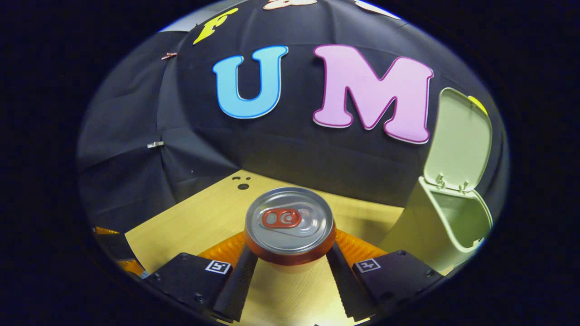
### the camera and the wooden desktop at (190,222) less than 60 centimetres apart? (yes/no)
yes

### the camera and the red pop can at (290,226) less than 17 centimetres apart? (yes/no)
yes

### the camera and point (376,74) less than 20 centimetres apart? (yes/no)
no

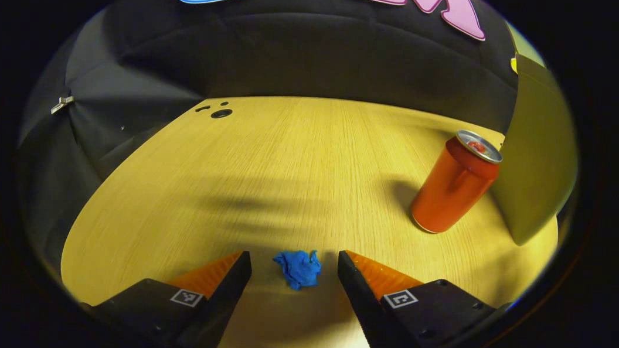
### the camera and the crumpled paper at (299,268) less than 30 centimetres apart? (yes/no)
yes

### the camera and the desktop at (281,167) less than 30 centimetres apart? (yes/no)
yes

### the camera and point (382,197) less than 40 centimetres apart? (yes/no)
yes

